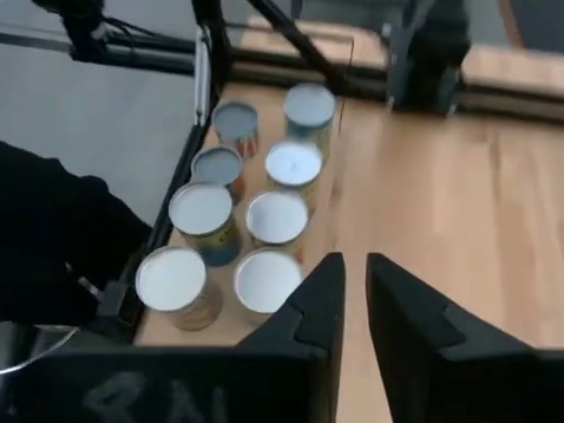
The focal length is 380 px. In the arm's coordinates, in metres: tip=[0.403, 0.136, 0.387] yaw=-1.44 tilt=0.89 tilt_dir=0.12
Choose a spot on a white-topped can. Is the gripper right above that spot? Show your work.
White-topped can: pixel (294, 161)
Going straight down, the gripper lands at: (317, 399)
Error right in the picture ≈ -0.031 m
Error up in the picture ≈ 0.238 m
Picture right, in the arm's axes = (cos(yaw), sin(yaw)) = (cos(-1.44), sin(-1.44)) = (0.130, -0.991)
Picture up, in the arm's axes = (-sin(yaw), cos(yaw)) = (0.991, 0.130)
Move = error right × picture right + error up × picture up = -0.031 × (0.130, -0.991) + 0.238 × (0.991, 0.130) = (0.232, 0.062) m
Target = tip + move = (0.403, 0.136) + (0.232, 0.062) = (0.635, 0.198) m
Length of the move = √(0.232² + 0.062²) = 0.240 m
Lined up (within 0.02 m)? 0.240 ≥ 0.02, so no
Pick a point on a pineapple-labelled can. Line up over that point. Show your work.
Pineapple-labelled can: pixel (202, 217)
Going straight down, the gripper lands at: (317, 399)
Error right in the picture ≈ -0.127 m
Error up in the picture ≈ 0.163 m
Picture right, in the arm's axes = (cos(yaw), sin(yaw)) = (cos(-1.44), sin(-1.44)) = (0.130, -0.991)
Picture up, in the arm's axes = (-sin(yaw), cos(yaw)) = (0.991, 0.130)
Move = error right × picture right + error up × picture up = -0.127 × (0.130, -0.991) + 0.163 × (0.991, 0.130) = (0.145, 0.147) m
Target = tip + move = (0.403, 0.136) + (0.145, 0.147) = (0.548, 0.283) m
Length of the move = √(0.145² + 0.147²) = 0.206 m
Lined up already (within 0.02 m)? 0.206 ≥ 0.02, so no
